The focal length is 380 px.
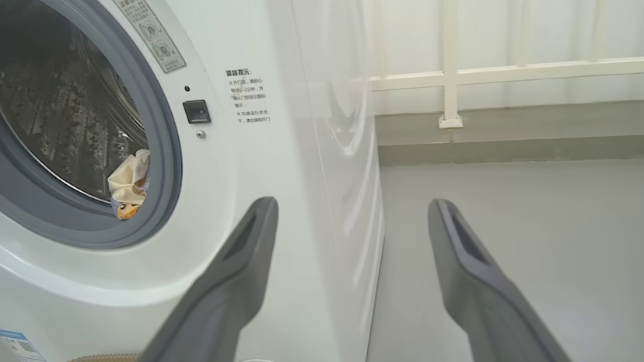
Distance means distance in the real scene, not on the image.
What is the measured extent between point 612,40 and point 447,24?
48.1 centimetres

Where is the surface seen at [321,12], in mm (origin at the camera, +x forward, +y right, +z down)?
(414, 0, -181)

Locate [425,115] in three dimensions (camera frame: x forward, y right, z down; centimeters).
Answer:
(134.5, 37.0, -23.2)

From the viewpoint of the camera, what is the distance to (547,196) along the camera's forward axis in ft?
3.074

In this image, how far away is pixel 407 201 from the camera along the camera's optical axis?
3.380 feet

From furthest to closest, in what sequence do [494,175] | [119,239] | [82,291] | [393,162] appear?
[393,162], [494,175], [82,291], [119,239]

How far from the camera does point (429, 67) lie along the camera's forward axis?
1.219 meters

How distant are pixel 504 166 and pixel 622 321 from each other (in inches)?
22.18

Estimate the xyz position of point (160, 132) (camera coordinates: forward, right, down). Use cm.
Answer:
(39.0, -15.9, -4.8)

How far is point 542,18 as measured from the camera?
107.7 cm

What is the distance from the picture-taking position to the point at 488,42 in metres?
1.147

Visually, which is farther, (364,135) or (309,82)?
(364,135)

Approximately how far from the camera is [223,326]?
0.250 ft

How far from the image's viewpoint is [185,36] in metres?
0.336

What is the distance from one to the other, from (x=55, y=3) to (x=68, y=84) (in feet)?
0.966

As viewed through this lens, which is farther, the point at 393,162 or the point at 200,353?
the point at 393,162

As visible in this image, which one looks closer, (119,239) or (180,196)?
(180,196)

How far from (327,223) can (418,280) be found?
0.432 m

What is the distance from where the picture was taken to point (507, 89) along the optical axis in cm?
124.8

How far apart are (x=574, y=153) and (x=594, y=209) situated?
0.265m

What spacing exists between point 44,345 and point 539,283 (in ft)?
2.883

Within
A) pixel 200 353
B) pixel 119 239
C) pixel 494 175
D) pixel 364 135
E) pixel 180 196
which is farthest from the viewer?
pixel 494 175

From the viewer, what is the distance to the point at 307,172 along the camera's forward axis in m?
0.365
